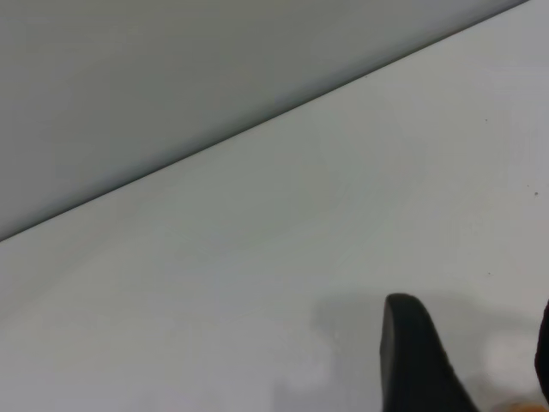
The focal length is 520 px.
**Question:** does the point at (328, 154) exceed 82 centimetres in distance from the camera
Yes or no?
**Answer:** no

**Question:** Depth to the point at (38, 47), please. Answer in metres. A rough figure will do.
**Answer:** Around 0.30 metres.

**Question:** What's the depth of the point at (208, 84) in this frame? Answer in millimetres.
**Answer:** Approximately 375 millimetres.

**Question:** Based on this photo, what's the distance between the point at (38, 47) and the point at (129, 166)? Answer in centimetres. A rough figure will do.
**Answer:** Looks like 14 centimetres.

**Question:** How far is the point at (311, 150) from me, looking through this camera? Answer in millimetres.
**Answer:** 377 millimetres, roughly.

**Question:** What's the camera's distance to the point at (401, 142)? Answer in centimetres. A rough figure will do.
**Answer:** It's 36 centimetres away.

